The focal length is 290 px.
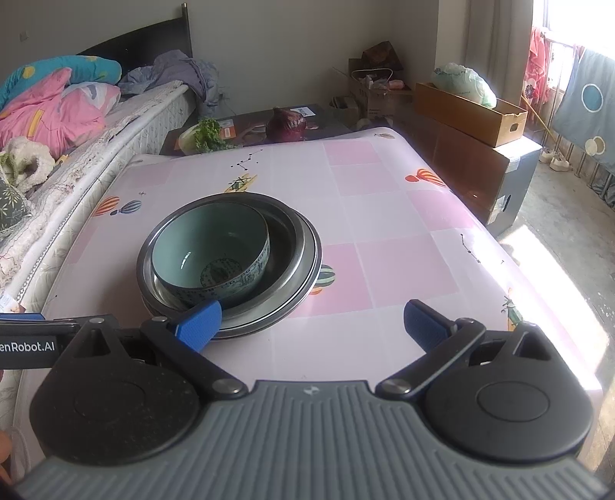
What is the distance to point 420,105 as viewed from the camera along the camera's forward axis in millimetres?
983

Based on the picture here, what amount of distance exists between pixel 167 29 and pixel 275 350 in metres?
2.02

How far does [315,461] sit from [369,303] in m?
0.26

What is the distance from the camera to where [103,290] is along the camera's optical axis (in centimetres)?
29.7

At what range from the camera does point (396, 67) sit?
150.9 centimetres

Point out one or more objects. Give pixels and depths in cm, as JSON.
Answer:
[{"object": "bowl", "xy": [210, 254], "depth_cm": 30.2}, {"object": "wooden cabinet", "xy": [481, 169], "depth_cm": 85.0}, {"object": "plates", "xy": [296, 250], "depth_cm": 26.0}]

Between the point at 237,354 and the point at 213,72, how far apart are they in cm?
168.1

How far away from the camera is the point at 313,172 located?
48.9cm

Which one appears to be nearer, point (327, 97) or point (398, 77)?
point (398, 77)

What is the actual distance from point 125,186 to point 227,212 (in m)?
0.36

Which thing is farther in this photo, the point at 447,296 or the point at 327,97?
the point at 327,97

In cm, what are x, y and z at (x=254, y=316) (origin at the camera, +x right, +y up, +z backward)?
(-4.6, -6.7, -22.7)

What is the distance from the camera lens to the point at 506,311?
0.26m

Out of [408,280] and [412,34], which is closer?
[408,280]

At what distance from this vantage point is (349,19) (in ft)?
4.91

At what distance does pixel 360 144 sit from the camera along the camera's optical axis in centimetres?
57.8

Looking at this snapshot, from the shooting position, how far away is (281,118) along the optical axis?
26.02 inches

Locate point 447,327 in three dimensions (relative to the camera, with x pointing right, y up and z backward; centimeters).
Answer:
(4.8, -3.3, -9.0)
